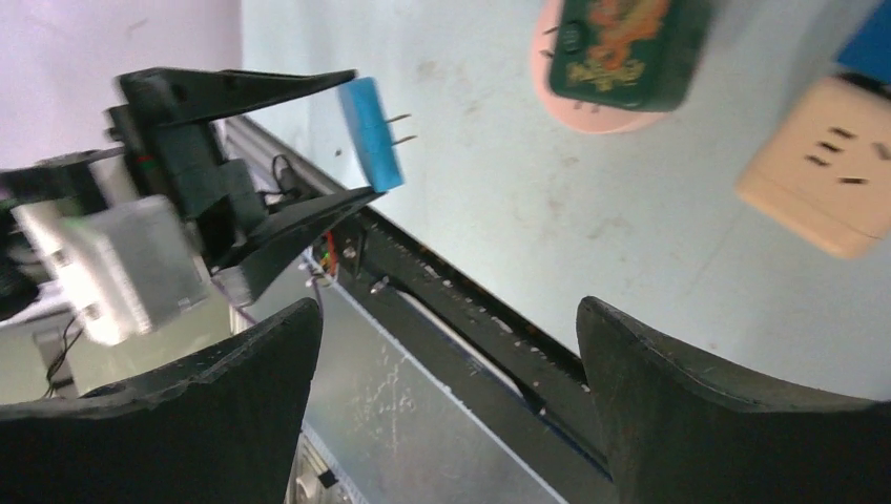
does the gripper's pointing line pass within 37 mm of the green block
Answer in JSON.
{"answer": false}
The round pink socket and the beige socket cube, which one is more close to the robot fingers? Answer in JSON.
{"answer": "beige socket cube"}
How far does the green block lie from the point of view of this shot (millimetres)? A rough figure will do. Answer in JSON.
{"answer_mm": 202}
